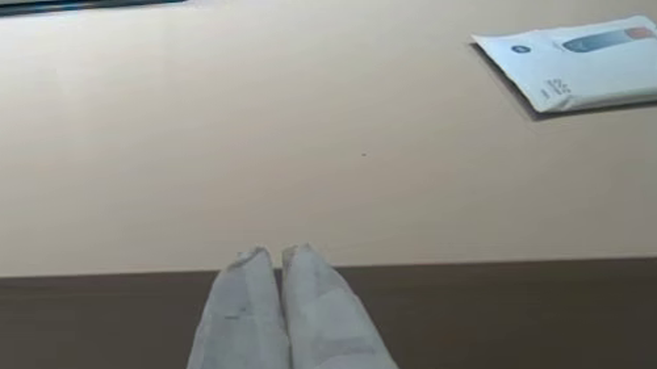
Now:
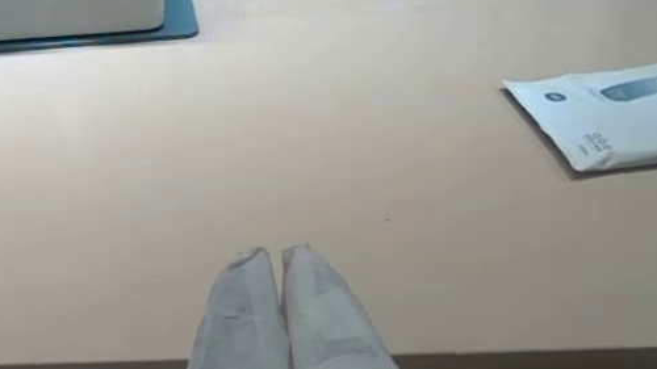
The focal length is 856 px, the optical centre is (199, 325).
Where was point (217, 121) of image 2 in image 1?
[209, 73]
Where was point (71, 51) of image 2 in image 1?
[72, 14]
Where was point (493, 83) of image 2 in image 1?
[464, 38]
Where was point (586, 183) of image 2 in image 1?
[547, 123]
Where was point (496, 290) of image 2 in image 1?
[461, 213]
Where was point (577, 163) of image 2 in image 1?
[539, 105]
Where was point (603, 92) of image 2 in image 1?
[565, 45]
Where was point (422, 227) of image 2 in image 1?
[396, 162]
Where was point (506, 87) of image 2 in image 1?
[476, 41]
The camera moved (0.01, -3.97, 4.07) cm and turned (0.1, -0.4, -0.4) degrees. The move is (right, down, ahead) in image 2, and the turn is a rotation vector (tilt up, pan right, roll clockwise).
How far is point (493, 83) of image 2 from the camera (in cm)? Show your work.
Same point in image 1: (464, 38)
Lens distortion: small
With the camera's turn undone = (464, 38) rotated by (-0.1, 0.4, 0.4) degrees = (472, 41)
Shift in y = 41 - 83 = -42 px
Pixels from centre = 41 - 325 = -284 px
Depth = (focal length · move down - pixels from centre · move ahead) / shift = (856 · (-3.97) - (-284) · 4.07) / (-42) = (-3398.32 - (-1155.88)) / (-42) = -2242.44 / (-42) = 53.4 cm
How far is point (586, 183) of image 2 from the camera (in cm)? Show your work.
Same point in image 1: (547, 123)
Lens distortion: small
With the camera's turn undone = (547, 123) rotated by (-0.1, 0.4, 0.4) degrees = (555, 126)
Shift in y = 126 - 183 = -57 px
Pixels from centre = 126 - 325 = -199 px
Depth = (focal length · move down - pixels from centre · move ahead) / shift = (856 · (-3.97) - (-199) · 4.07) / (-57) = (-3398.32 - (-809.93)) / (-57) = -2588.39 / (-57) = 45.4 cm
